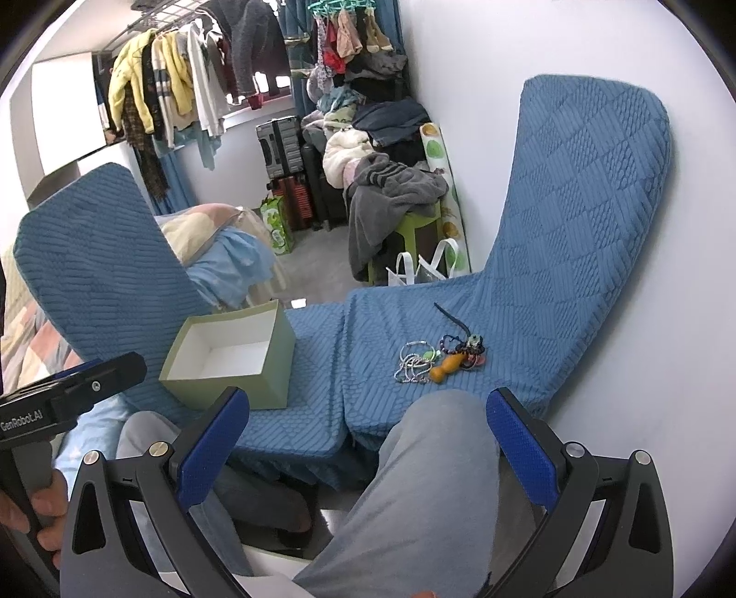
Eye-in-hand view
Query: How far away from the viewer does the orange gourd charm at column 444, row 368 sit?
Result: 470 millimeters
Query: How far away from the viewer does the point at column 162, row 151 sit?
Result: 1406 millimeters
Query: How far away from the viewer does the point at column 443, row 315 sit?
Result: 595 millimeters
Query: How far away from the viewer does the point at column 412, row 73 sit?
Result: 1199 millimeters
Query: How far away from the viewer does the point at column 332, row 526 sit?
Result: 609 millimeters
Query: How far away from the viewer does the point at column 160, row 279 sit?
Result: 496 millimeters
